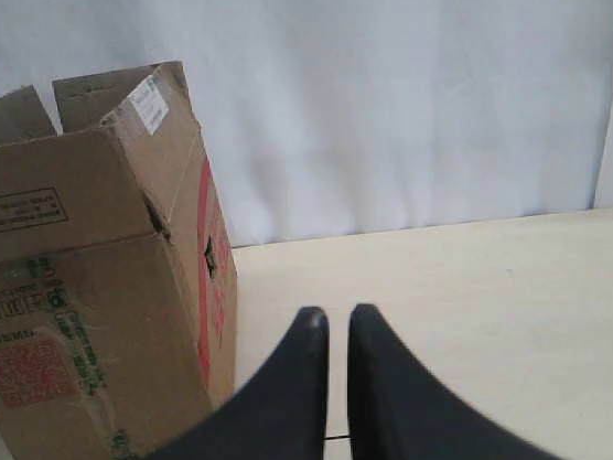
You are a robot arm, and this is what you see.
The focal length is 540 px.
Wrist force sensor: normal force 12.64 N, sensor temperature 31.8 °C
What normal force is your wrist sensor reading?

My wrist sensor reads a normal force of 12.64 N.

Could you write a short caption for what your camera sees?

An open cardboard box stands on a pale surface in front of a white backdrop, with dark gripper fingers in the foreground.

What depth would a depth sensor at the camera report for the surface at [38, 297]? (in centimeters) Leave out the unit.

33.4

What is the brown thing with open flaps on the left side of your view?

A cardboard box

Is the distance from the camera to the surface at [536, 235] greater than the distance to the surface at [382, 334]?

yes

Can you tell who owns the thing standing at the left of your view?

No, I can't tell who owns it from the photo.

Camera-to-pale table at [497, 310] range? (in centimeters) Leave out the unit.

50.1

